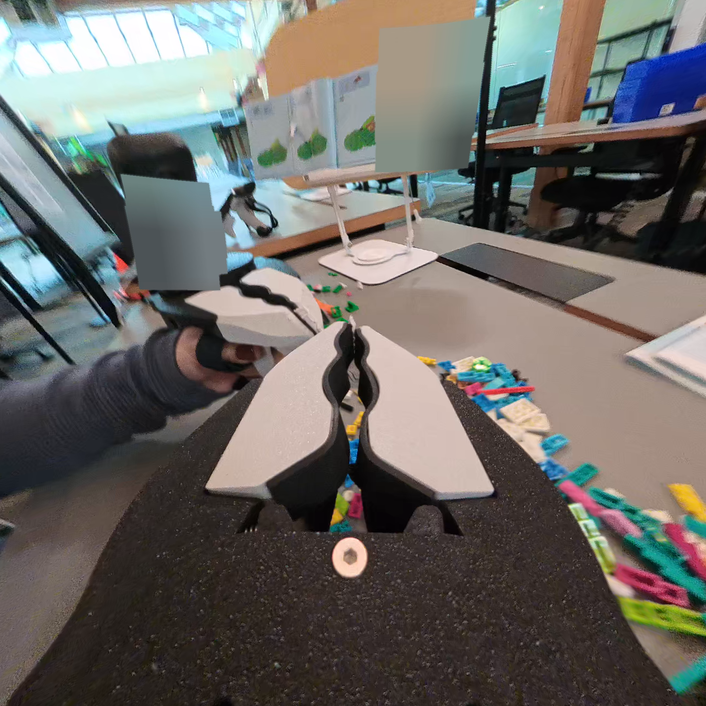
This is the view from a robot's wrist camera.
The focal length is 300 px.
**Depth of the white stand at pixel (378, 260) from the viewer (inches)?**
22.8 in.

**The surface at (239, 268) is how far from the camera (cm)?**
21.2 cm.

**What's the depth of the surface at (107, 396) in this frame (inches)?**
9.4 in.

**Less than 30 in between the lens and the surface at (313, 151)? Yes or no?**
Yes.

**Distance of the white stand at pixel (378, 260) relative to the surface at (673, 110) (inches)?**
71.8 in.

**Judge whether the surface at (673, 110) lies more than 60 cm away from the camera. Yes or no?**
Yes.

